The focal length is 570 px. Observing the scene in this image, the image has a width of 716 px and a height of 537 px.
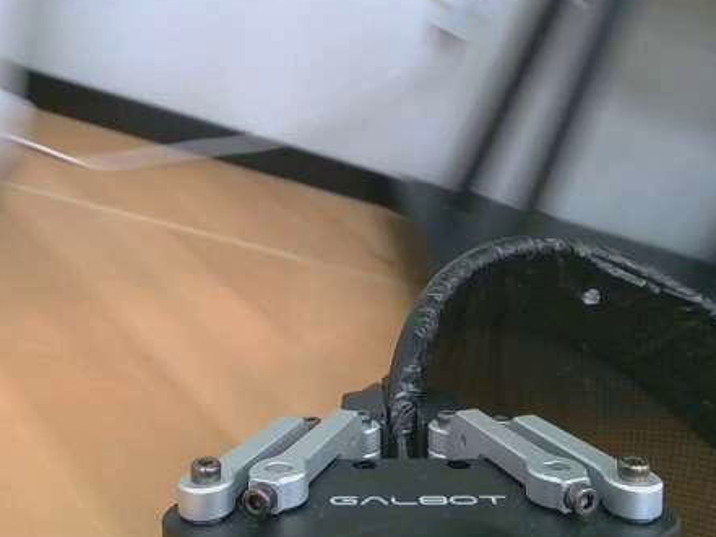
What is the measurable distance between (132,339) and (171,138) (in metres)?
0.33

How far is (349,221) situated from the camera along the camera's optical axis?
72.6 centimetres

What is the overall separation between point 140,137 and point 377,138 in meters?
0.31

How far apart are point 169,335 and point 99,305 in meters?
0.07

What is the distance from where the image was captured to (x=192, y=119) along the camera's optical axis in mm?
740

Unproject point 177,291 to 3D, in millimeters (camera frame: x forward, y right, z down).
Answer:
(519, -165, 21)

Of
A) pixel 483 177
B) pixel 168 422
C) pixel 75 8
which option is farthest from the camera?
pixel 483 177

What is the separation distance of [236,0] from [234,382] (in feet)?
1.53

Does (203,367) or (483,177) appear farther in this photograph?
(483,177)

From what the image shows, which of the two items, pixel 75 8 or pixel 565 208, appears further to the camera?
pixel 565 208

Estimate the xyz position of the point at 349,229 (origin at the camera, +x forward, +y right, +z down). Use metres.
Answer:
(0.705, -0.010, -0.048)

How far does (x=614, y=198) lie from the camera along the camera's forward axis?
34.46 inches

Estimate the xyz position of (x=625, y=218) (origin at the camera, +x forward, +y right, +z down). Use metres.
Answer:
(0.900, 0.423, -0.079)

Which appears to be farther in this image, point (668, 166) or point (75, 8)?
point (668, 166)

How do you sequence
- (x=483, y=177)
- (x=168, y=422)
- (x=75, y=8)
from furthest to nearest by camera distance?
(x=483, y=177)
(x=75, y=8)
(x=168, y=422)

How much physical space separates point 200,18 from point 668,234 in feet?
2.56

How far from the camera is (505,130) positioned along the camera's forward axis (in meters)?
0.79

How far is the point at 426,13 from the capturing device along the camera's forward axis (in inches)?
27.47

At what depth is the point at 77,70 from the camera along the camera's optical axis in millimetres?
704

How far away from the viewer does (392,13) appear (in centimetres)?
69.4

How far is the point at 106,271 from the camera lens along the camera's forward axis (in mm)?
527

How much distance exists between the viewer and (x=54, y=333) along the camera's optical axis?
471 mm

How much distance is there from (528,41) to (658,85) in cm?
21.0
